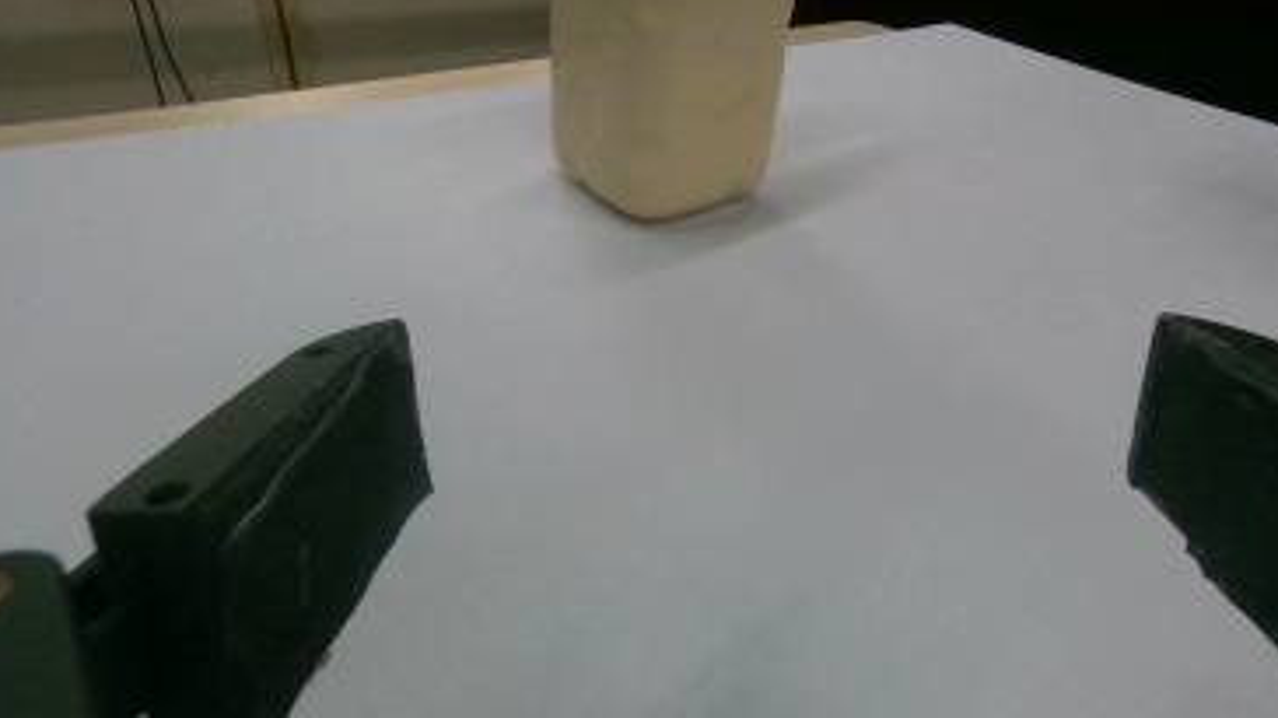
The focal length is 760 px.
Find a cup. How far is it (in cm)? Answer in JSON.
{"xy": [670, 64], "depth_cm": 28.7}
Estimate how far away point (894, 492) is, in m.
0.21
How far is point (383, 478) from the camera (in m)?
0.08
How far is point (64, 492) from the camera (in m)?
0.19
